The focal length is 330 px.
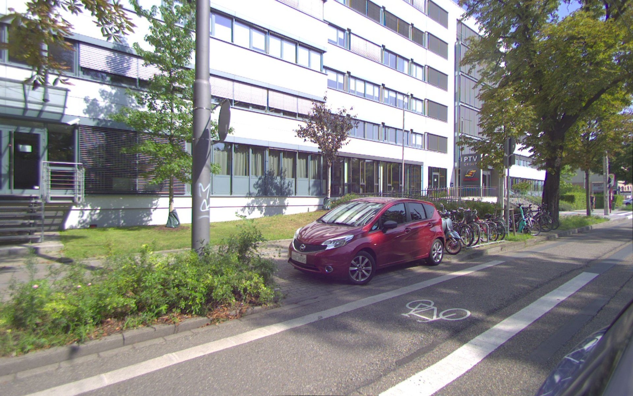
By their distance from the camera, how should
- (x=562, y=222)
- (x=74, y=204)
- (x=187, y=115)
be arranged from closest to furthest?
1. (x=187, y=115)
2. (x=74, y=204)
3. (x=562, y=222)

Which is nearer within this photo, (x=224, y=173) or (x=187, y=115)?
(x=187, y=115)

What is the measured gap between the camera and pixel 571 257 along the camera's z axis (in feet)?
26.2

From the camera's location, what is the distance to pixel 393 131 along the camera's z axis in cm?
3279

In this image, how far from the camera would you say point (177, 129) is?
40.0ft

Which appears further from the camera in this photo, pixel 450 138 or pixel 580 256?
pixel 450 138

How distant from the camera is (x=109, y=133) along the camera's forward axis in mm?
13116

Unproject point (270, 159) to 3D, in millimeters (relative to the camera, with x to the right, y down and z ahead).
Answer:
(-2316, -1846, 18165)

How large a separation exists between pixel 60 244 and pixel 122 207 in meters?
5.49

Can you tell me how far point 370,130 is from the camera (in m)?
27.6

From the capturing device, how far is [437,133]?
31736mm

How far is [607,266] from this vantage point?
7038 millimetres

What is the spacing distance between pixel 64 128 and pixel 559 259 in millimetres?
17765

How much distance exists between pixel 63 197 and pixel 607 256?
1573 cm

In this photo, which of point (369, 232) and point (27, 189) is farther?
point (27, 189)

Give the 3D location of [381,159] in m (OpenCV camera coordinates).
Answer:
(5.52, -2.69, 26.19)

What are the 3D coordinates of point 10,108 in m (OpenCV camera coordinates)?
(-10.28, -2.81, 11.16)

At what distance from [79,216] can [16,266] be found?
6614 mm

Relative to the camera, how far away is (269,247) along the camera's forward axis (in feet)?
30.5

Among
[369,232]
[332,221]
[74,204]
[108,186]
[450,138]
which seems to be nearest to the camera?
[369,232]

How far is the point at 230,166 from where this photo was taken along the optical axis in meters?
16.6

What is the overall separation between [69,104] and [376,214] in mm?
12398

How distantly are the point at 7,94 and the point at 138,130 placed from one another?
434 cm
